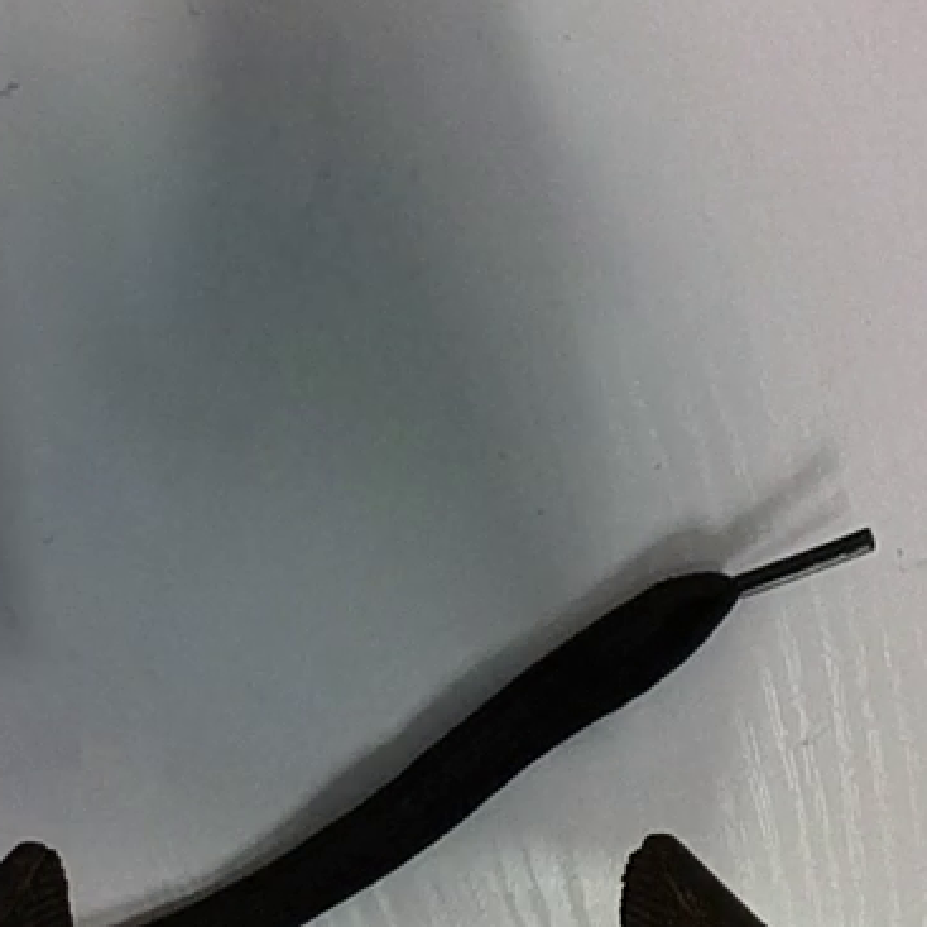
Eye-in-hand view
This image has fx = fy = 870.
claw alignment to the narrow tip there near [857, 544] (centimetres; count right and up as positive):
+6.2, +3.3
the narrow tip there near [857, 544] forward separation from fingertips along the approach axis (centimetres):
2.0
